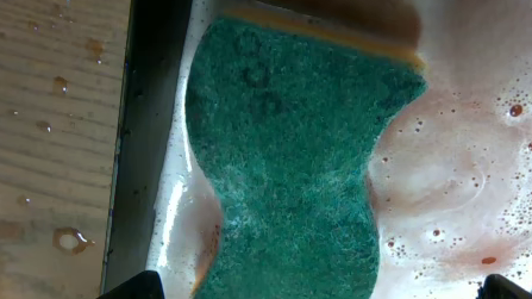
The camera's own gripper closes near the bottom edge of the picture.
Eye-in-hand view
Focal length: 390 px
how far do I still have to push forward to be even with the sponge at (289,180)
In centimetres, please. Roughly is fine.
Still 4 centimetres.
